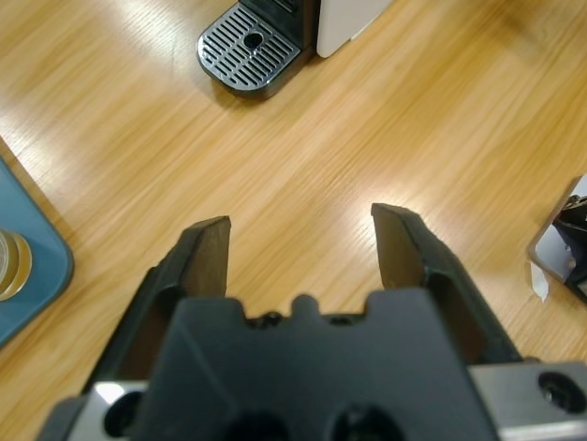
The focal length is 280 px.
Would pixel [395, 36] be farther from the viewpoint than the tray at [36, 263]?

yep

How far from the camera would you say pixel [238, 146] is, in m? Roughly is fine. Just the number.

0.28

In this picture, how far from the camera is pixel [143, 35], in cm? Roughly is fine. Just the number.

30

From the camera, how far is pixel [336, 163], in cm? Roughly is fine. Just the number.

27

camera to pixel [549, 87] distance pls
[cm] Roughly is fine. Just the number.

29

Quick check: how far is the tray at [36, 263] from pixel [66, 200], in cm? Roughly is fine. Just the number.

6

